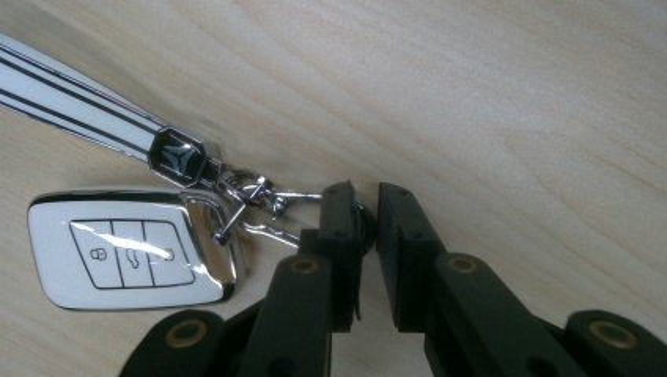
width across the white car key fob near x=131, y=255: 37 millimetres
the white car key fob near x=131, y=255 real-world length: 61 millimetres
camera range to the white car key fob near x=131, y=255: 102 millimetres
